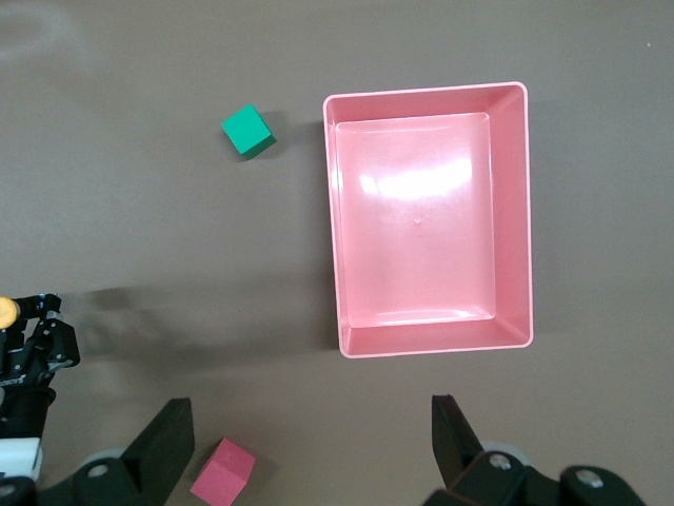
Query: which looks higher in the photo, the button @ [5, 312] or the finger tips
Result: the button @ [5, 312]
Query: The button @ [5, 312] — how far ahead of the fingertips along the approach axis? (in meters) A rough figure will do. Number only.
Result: 0.27
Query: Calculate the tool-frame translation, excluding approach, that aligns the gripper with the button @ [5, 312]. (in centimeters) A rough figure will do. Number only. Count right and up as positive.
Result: -35, -3
